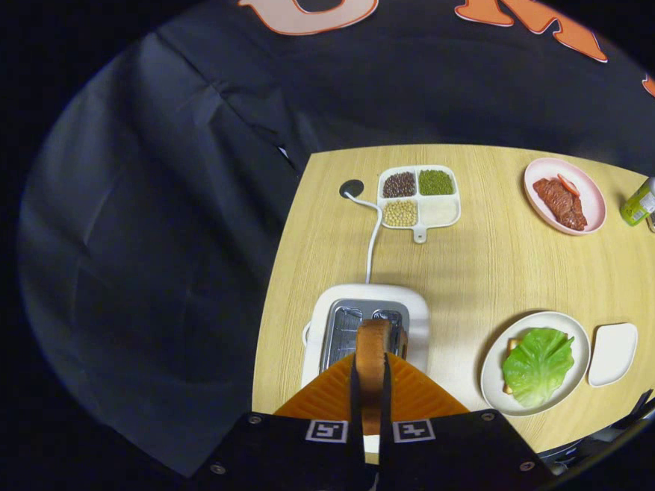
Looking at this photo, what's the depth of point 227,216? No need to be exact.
The camera is 34 inches from point 227,216.
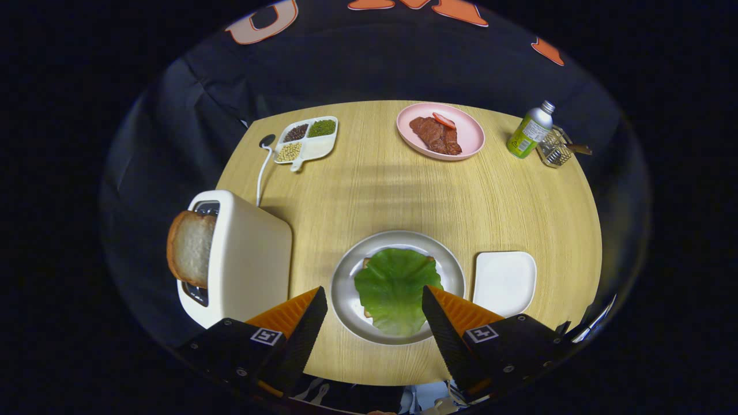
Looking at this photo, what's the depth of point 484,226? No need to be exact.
The camera is 12 inches from point 484,226.
